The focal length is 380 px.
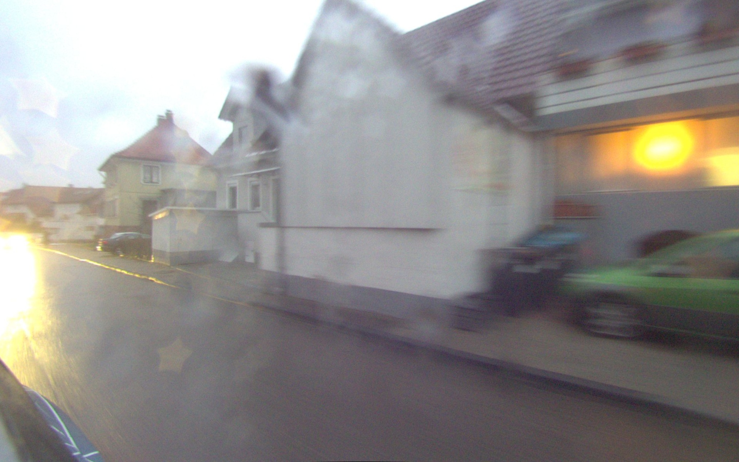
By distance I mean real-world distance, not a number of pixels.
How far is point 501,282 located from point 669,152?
436cm

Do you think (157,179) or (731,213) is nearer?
(731,213)

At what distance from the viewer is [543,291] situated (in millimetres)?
6294

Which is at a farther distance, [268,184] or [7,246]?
[7,246]

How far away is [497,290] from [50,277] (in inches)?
660

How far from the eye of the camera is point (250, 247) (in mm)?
16175

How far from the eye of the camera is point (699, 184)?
22.8 feet

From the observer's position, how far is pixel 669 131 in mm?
7218

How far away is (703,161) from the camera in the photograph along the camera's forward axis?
693cm

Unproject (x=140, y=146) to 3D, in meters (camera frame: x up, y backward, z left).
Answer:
(7.12, -33.85, 19.66)

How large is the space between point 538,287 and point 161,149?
3663 centimetres

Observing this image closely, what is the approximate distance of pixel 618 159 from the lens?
7.84 m

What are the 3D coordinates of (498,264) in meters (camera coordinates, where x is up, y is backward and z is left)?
(-0.58, -6.61, -2.31)

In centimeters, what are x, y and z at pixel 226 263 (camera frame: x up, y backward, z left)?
(-149, -1730, 621)

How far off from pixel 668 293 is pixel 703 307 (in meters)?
0.33

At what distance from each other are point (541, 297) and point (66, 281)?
1527cm

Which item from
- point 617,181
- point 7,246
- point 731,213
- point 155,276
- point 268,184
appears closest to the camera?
point 731,213

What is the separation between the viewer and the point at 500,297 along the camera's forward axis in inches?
244

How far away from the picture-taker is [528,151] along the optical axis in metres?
7.83

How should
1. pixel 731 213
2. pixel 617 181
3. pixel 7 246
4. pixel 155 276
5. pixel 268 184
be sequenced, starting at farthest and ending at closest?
1. pixel 7 246
2. pixel 268 184
3. pixel 155 276
4. pixel 617 181
5. pixel 731 213

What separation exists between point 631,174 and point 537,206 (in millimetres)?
1786

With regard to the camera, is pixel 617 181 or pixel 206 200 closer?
pixel 617 181

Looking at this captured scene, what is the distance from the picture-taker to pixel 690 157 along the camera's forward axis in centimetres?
705
